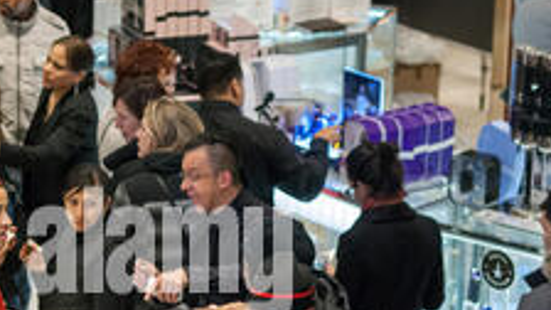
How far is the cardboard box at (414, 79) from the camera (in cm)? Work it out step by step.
Opposite edges: (393, 78), (440, 78)
Actual size ≈ 26.8 cm
Apparent size = 440 − 393 = 47 px
Focal length ≈ 1840 px
Distance = focal length × actual size / apparent size = 1840 × 26.8 / 47 = 1049.2 cm
